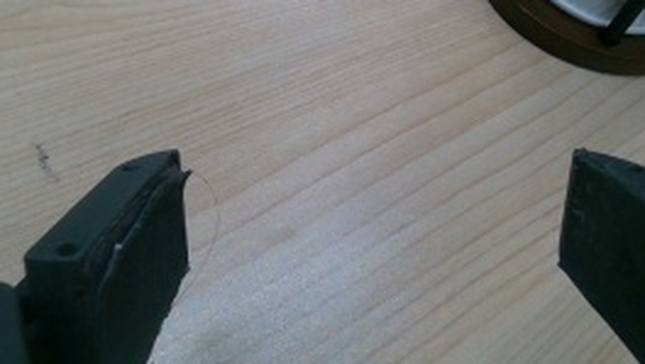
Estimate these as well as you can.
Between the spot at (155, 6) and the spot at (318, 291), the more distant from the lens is the spot at (155, 6).
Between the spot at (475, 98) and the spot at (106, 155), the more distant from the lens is the spot at (475, 98).
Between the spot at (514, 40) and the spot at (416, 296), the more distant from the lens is the spot at (514, 40).
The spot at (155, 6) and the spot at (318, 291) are 12.8 cm apart.
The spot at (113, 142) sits 17.2 cm from the camera.
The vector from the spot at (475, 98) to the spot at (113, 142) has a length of 12.9 cm.
